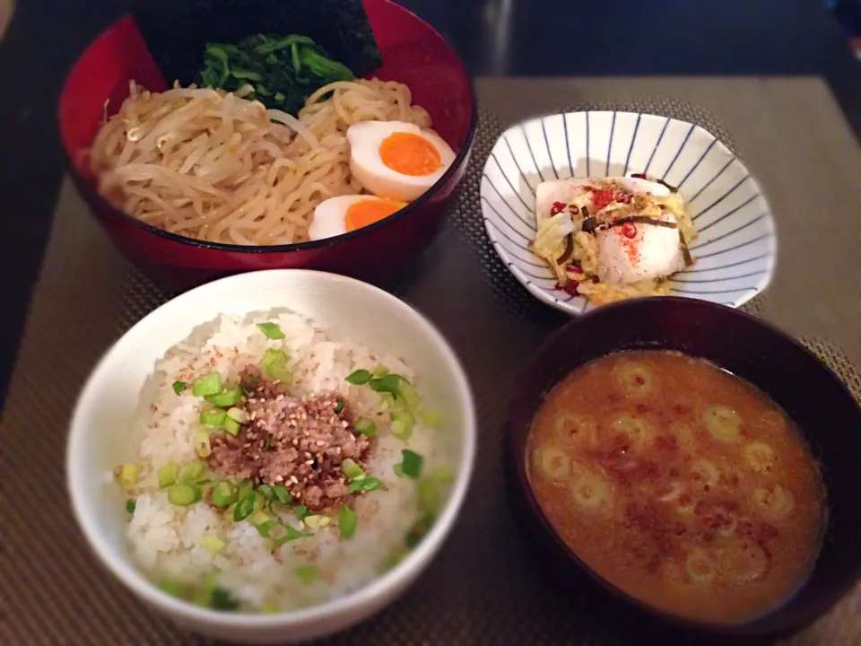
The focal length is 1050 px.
need width of the boiled egg half at (396, 158)
Report lengths in cm.

4.4

What is the longest dimension of the white ceramic bowl at (621, 154), in cm?

13.4

Does the white rice at (243, 543) measure wider than 20 centimeters across? Return a boolean.

False

